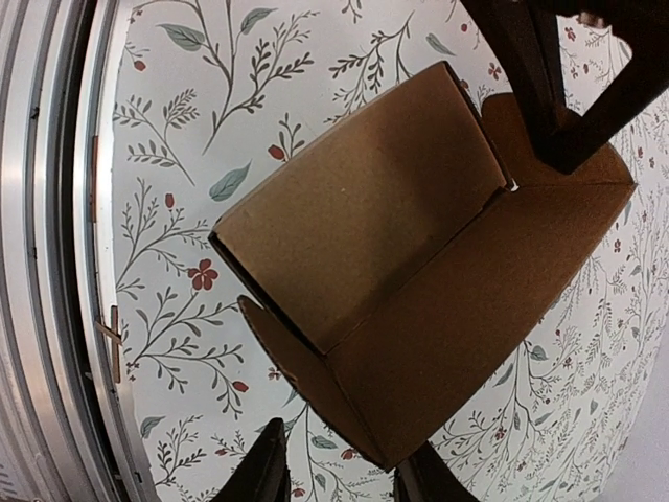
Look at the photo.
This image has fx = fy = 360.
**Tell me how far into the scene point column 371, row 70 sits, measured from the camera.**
21.5 cm

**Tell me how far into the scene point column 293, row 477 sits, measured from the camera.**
24.5 cm

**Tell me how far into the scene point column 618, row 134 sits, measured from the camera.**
29.7 cm

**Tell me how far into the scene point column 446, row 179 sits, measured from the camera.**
12.6 cm

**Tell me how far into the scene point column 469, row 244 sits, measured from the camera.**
11.9 cm

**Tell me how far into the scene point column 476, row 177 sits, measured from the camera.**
12.9 cm

